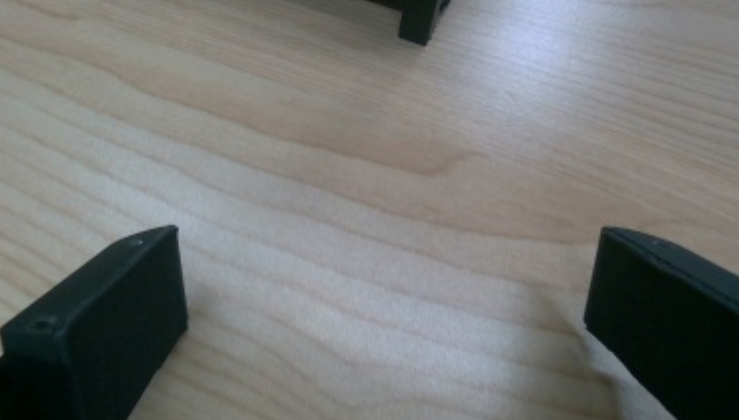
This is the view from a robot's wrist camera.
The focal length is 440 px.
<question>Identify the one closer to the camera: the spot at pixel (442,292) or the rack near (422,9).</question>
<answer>spot at pixel (442,292)</answer>
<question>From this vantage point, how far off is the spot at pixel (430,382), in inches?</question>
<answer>3.7</answer>
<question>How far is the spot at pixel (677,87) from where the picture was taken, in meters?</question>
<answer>0.145</answer>
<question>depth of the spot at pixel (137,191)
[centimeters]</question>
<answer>10.9</answer>
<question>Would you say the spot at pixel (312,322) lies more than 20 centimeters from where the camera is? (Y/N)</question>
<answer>N</answer>
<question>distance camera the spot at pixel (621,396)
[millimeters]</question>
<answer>96</answer>
